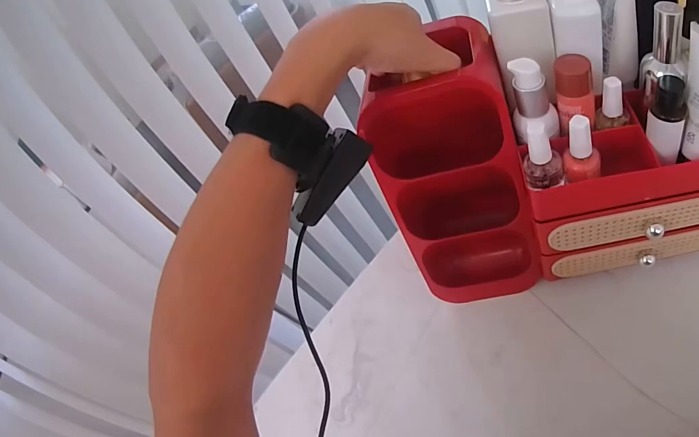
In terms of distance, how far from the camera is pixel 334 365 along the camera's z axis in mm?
485

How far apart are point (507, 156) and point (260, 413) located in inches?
17.23

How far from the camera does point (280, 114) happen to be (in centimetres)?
23.3

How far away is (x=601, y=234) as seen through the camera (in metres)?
0.315

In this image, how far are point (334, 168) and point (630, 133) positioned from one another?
243 mm

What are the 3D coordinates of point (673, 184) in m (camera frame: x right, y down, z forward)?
(0.257, -0.033, 0.258)

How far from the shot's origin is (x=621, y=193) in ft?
0.916

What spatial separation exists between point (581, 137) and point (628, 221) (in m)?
0.098

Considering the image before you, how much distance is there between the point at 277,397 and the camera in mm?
501

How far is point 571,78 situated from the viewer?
0.276m

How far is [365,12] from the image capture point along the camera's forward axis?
23.9 centimetres

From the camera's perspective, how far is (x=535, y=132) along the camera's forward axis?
0.915ft

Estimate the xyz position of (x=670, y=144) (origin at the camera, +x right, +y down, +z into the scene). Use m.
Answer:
(0.249, -0.066, 0.253)

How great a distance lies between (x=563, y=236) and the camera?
32.4cm

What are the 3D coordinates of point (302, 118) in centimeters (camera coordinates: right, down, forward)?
(-2.9, -5.7, 23.5)

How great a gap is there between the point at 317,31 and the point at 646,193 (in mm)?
279
